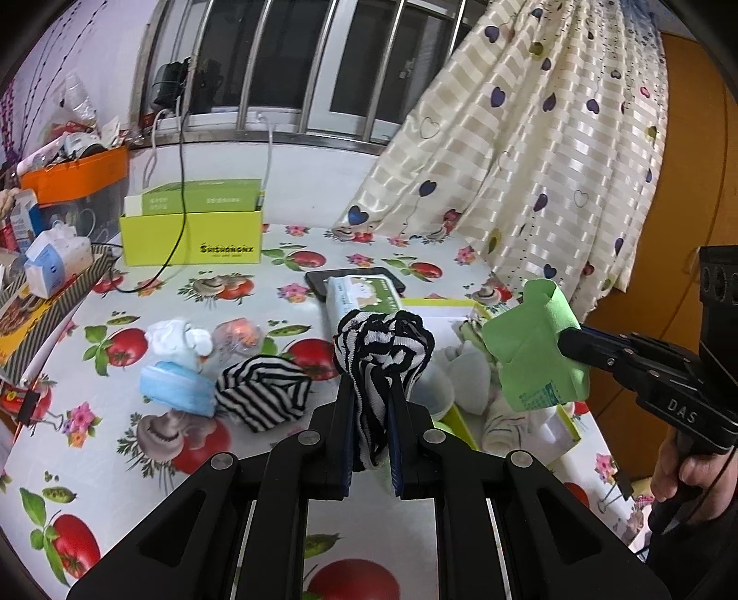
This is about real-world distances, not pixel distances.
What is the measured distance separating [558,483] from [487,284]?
1.714ft

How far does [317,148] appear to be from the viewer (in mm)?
530

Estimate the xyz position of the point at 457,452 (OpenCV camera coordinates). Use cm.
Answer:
(2.6, 4.0, 7.0)

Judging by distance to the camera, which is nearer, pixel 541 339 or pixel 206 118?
pixel 541 339

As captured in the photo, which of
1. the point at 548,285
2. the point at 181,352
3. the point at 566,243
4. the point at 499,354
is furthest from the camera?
the point at 566,243

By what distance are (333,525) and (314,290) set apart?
325 millimetres

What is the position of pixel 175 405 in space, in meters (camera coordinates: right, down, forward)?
(-0.182, 0.090, 0.213)

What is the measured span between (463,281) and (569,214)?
468 millimetres

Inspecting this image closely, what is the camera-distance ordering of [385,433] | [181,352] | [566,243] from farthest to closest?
[566,243] > [181,352] > [385,433]

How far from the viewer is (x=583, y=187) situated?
58.0 cm

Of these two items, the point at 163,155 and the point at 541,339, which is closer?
the point at 541,339

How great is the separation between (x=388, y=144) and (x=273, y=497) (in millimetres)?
639

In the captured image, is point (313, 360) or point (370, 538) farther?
point (313, 360)

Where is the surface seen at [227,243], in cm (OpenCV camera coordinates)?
(-23.3, -11.2, 42.5)

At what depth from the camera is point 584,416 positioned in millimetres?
304

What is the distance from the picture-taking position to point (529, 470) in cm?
5.8

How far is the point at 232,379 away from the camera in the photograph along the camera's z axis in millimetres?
235

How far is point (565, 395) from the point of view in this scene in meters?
0.16

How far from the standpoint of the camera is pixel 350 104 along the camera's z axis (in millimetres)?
545

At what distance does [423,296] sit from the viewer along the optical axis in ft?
1.62

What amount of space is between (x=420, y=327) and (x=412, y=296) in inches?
14.07

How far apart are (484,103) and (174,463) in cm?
73.1

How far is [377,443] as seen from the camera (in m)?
0.10
